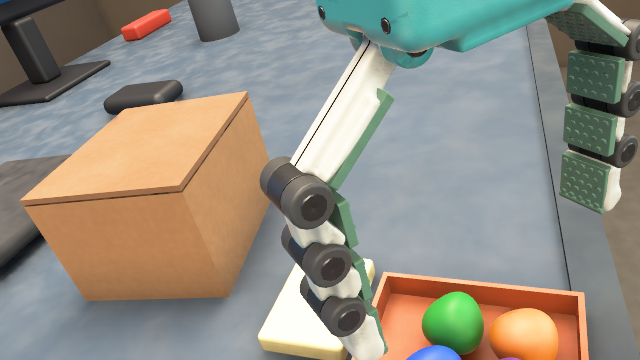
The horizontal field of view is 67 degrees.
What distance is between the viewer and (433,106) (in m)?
0.52

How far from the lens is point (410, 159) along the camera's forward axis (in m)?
0.44

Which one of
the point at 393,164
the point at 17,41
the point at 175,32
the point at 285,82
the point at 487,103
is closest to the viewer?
the point at 393,164

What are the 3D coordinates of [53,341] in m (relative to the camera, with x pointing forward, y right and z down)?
(0.343, -0.188, 0.114)

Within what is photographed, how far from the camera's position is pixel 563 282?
11.39 inches

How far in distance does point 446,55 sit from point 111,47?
2.825ft

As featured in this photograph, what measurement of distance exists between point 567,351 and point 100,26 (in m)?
3.04

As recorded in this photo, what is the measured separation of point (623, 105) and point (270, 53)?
69.1 centimetres

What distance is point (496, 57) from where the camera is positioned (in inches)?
23.49

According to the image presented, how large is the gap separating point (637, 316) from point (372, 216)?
3.345ft

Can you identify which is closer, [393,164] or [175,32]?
[393,164]

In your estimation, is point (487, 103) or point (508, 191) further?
point (487, 103)

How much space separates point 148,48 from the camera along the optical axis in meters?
1.07

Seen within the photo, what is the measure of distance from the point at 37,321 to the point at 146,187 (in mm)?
161

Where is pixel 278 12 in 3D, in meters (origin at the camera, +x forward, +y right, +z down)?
(1.083, -0.092, -0.373)

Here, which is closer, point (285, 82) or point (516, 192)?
point (516, 192)

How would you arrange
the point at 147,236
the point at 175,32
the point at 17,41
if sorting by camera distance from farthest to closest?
1. the point at 175,32
2. the point at 17,41
3. the point at 147,236

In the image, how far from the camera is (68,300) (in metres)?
0.38

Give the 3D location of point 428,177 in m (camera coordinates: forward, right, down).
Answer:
(0.411, 0.092, -0.002)

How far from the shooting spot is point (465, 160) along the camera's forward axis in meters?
0.42

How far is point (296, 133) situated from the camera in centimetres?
54.0

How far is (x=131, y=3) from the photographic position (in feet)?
8.86

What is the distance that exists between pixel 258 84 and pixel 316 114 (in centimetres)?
17.1
